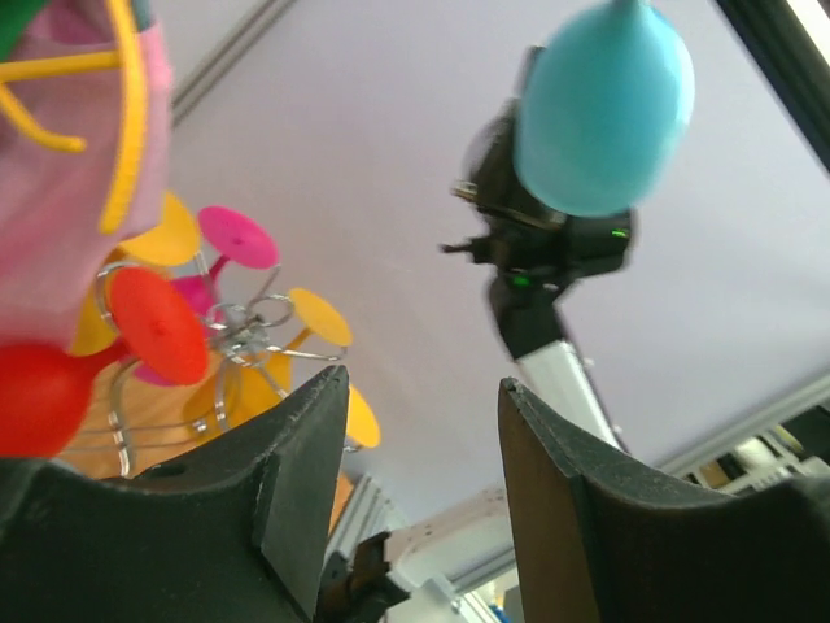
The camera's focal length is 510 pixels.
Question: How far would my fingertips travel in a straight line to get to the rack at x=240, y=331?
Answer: Looks like 26.6 cm.

